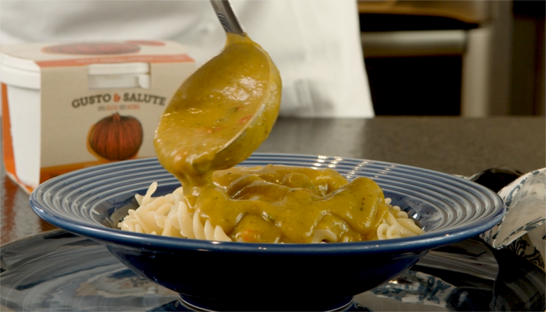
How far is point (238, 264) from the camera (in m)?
1.025
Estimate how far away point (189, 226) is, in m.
1.114
